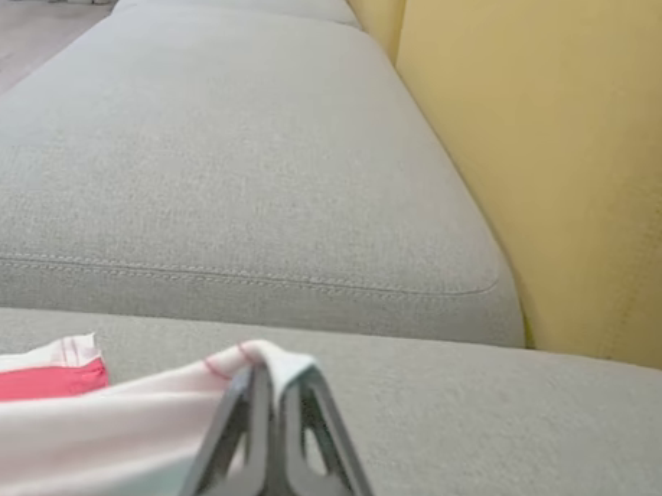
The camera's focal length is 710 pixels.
| camera-to-point at (421, 134) distance (centimeters) | 87.1 |
| the point at (257, 137)-the point at (607, 407) closer to camera | point at (607, 407) |
| range to the point at (202, 71) (centimeters) | 91.7 |
| the point at (185, 15) distance to camera (centimeters) | 125.4 |
| the point at (607, 407) → the point at (276, 75) length (centimeters) | 68.1 |
| the point at (94, 75) depth value (centimeters) | 85.4 |
| distance between the point at (421, 134) and the point at (185, 15) (centimeters) | 58.9 |
| depth to the point at (276, 75) (centimeters) | 94.9 |
